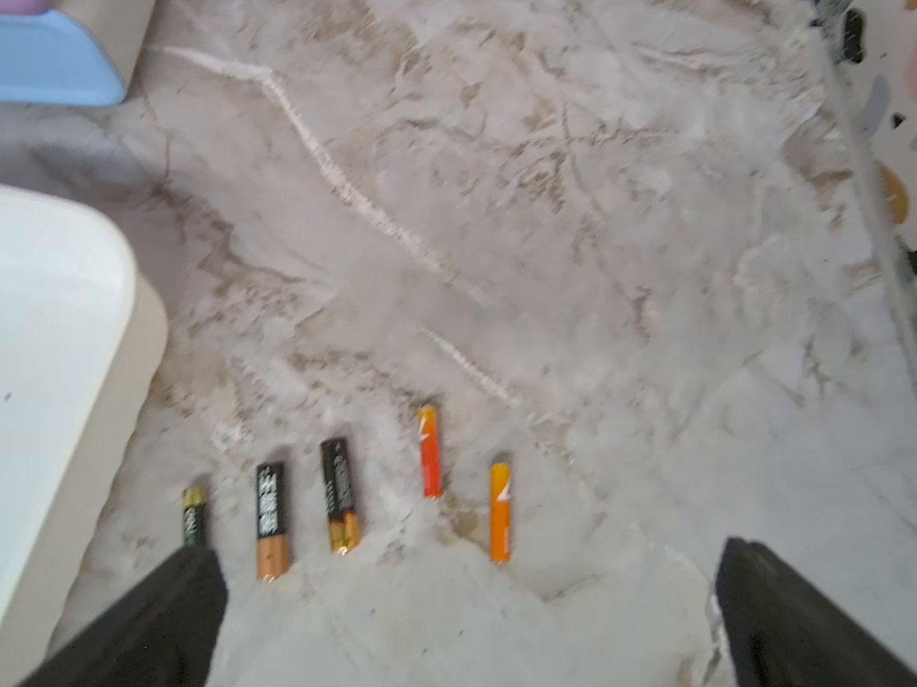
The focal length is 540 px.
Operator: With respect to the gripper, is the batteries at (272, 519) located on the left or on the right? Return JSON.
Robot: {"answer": "left"}
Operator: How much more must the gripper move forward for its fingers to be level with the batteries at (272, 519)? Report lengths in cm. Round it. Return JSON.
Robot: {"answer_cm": 12}
